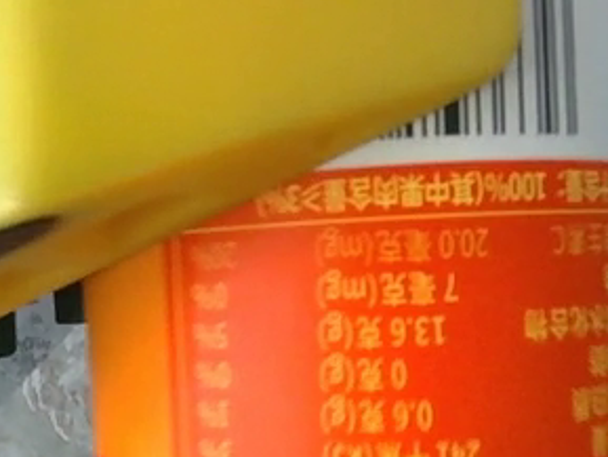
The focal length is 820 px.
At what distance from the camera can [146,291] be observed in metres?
0.067

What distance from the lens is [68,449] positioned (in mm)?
528

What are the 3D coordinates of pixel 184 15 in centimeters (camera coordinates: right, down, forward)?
(-0.7, -1.3, 5.1)

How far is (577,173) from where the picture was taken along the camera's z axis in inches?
2.51

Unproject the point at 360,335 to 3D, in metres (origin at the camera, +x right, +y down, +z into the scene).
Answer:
(0.004, 0.008, 0.060)

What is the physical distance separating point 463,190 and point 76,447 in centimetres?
51.5

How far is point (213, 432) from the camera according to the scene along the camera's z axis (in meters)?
0.064

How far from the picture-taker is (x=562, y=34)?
6.5cm

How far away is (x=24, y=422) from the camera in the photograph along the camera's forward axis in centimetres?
57.6

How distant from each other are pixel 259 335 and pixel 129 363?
14mm

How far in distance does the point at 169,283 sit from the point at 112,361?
11mm

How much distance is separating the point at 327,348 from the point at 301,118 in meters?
0.017

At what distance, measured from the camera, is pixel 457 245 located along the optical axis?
6.0 centimetres

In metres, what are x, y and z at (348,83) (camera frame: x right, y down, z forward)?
(0.003, -0.009, 0.056)

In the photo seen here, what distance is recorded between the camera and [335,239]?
6.0 cm

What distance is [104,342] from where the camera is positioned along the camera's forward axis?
0.072 metres
